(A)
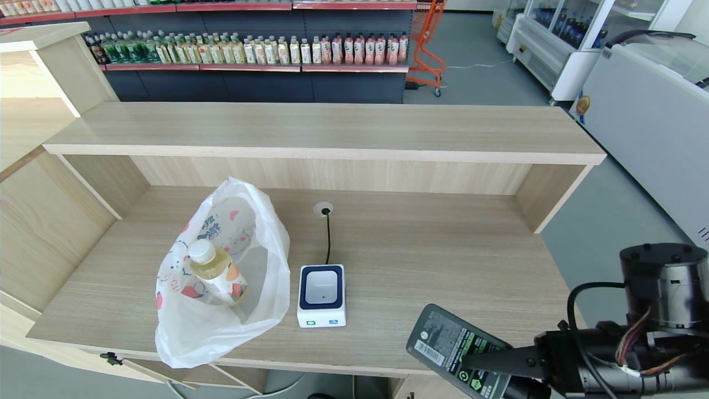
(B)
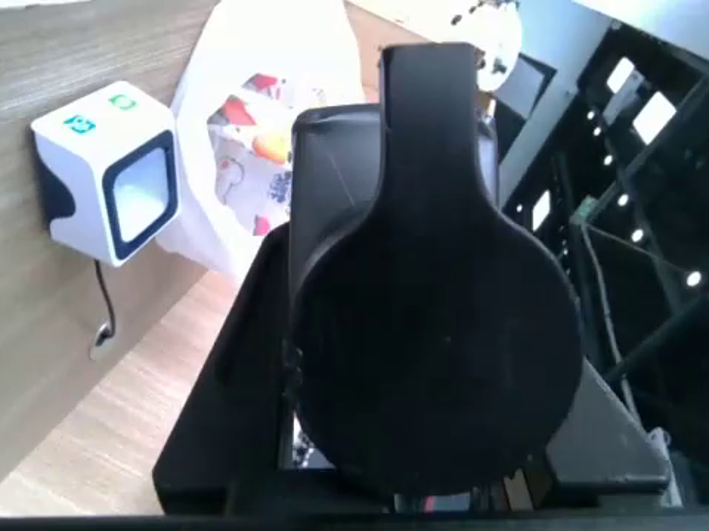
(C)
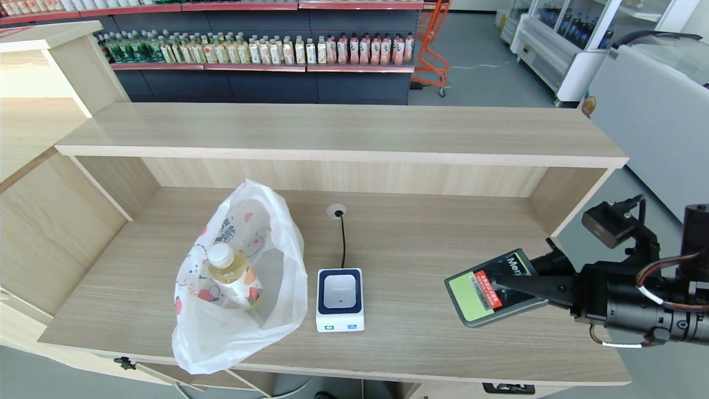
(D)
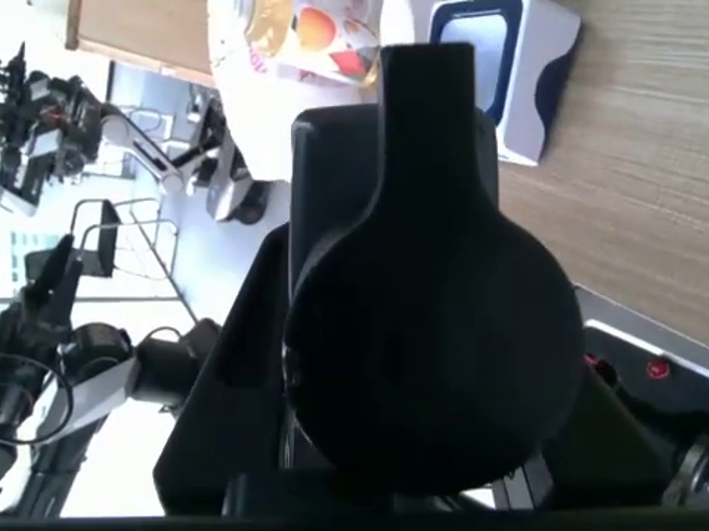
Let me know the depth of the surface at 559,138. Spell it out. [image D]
fourteen inches

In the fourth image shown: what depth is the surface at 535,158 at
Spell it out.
fourteen inches

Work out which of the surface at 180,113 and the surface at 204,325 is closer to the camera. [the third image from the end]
the surface at 180,113

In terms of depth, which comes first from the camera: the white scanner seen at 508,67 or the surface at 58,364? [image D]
the white scanner seen at 508,67

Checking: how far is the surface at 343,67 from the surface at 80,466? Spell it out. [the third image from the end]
twenty-one inches

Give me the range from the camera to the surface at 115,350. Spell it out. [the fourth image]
twenty-two inches

